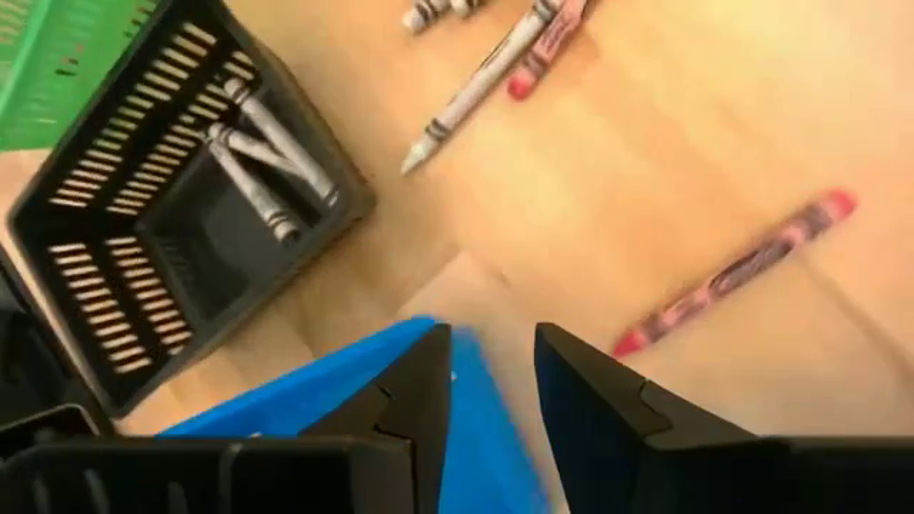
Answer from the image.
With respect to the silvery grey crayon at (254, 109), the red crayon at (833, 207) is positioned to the right in the frame.
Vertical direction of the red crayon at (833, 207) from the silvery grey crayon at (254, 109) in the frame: down
